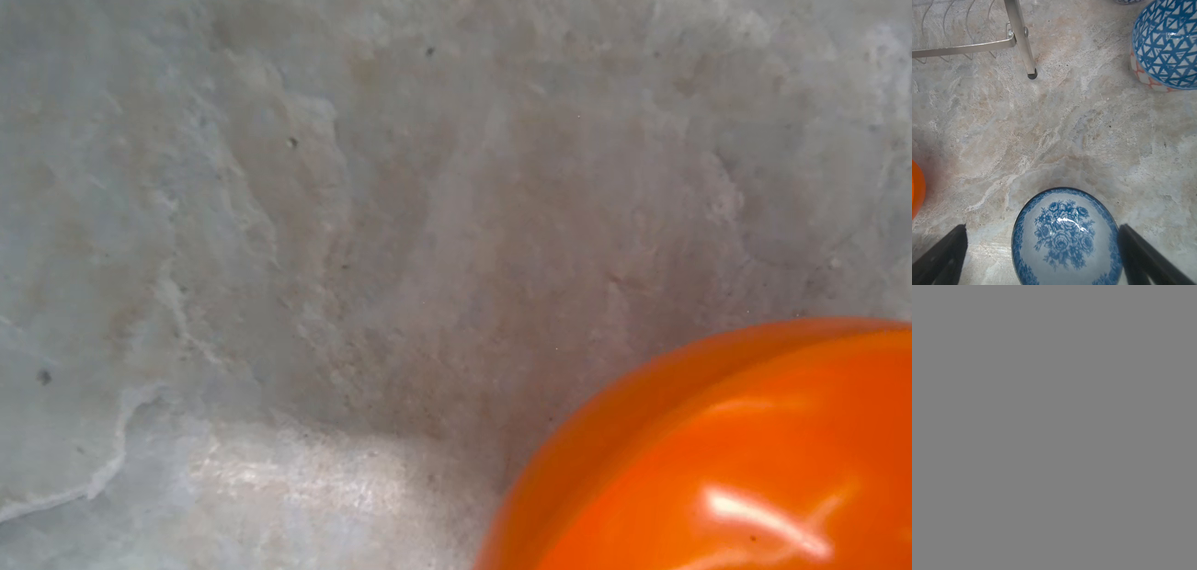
For the log: distance between the point at <676, 0> and the point at <45, 496>, in m? Digits only.
0.151
So how far is the point at <808, 521> from the point at <705, 545>, in m? Digits only.
0.022
Quick one: depth of the point at <87, 422>, in m? Digits only.
0.118
Could you estimate how far the point at <475, 201> is from the camera, in m? Digits only.
0.121
Find which of the point at <676, 0> and the point at <906, 290> lies farther from the camera.
point at <906, 290>
At what distance from the camera does the point at <808, 521> appear, in m? Digits only.
0.130
